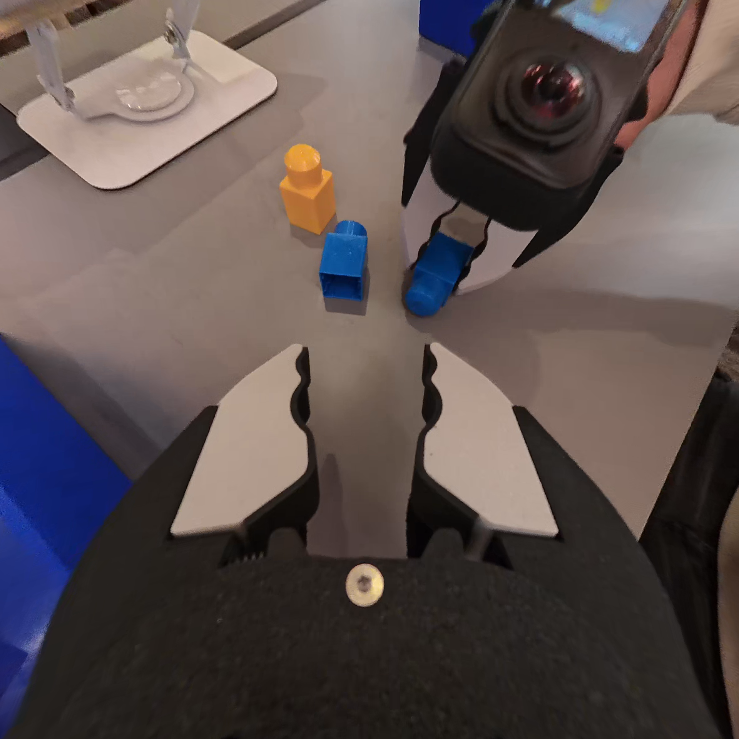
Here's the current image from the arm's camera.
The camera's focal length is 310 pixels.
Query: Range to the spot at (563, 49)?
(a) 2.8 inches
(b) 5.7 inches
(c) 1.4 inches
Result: (a)
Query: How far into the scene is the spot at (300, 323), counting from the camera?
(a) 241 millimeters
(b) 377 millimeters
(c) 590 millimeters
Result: (a)
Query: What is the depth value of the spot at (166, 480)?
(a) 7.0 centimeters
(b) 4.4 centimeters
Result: (a)
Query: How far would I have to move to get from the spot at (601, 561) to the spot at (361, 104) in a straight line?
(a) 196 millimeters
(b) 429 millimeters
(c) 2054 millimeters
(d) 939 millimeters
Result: (b)
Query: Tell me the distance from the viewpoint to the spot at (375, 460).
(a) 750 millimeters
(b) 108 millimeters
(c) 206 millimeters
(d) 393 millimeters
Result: (c)
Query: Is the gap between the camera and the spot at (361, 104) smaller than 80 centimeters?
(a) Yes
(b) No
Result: (a)
